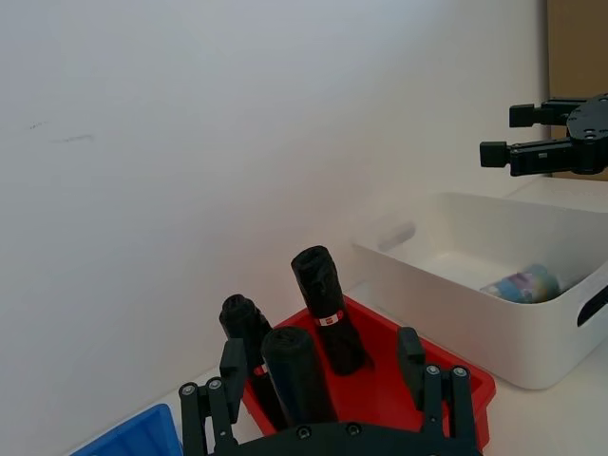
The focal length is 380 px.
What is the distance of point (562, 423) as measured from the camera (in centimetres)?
33.3

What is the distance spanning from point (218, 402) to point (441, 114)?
0.645m

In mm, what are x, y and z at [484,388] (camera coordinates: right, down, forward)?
(147, 136, 305)

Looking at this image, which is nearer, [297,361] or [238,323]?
[297,361]

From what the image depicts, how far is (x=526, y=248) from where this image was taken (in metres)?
0.510

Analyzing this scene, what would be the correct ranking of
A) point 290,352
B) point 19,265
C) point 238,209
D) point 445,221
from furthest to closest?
point 445,221, point 238,209, point 19,265, point 290,352

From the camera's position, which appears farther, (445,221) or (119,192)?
(445,221)

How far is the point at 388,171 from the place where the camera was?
632 mm

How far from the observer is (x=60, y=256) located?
1.393ft

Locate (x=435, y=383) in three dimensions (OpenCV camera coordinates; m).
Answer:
(0.052, 0.065, 0.150)

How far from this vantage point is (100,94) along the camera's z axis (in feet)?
1.365

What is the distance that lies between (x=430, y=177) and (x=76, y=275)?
0.574 m

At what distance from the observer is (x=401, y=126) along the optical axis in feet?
2.060

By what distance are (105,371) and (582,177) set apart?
928mm

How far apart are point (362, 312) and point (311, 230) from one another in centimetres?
17.4

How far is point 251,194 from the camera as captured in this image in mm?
523

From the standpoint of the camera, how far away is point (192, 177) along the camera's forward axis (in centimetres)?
48.1

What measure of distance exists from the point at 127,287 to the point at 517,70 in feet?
2.630

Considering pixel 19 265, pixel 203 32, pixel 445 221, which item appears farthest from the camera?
pixel 445 221

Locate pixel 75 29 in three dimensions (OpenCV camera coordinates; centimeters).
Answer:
(-24.6, -20.5, 39.5)

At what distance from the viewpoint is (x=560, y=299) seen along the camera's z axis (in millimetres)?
307

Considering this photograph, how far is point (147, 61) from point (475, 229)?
1.667 ft

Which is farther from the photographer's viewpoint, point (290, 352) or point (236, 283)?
point (236, 283)
